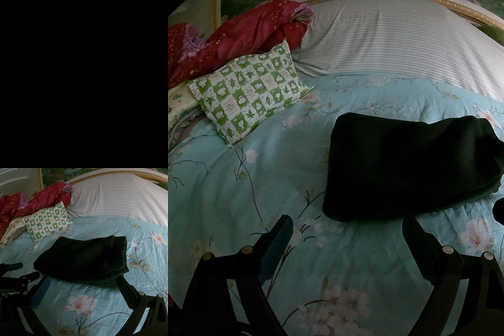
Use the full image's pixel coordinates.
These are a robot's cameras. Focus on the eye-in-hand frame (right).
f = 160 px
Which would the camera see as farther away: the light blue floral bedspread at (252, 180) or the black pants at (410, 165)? That's the light blue floral bedspread.
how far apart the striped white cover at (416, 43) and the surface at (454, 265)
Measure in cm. Somewhere around 65.4 centimeters.
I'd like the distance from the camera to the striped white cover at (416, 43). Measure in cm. Estimated at 39.7 centimeters.
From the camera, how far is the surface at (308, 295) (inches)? Looks like 4.7 inches.
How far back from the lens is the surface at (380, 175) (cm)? 17.7 centimeters from the camera.
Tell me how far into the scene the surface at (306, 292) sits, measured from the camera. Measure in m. I'd estimate 0.122 meters.
